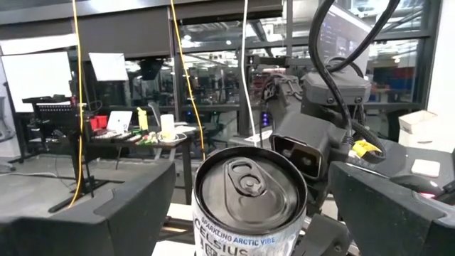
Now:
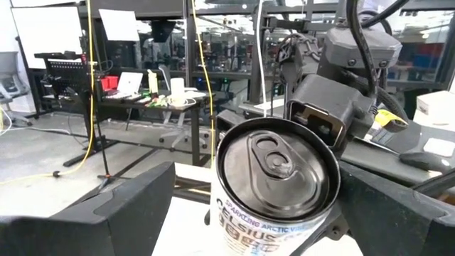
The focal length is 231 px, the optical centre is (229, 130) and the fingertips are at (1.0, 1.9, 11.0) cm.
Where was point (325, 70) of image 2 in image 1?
[307, 109]
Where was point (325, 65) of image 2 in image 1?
[307, 105]
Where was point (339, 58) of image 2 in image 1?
[318, 97]
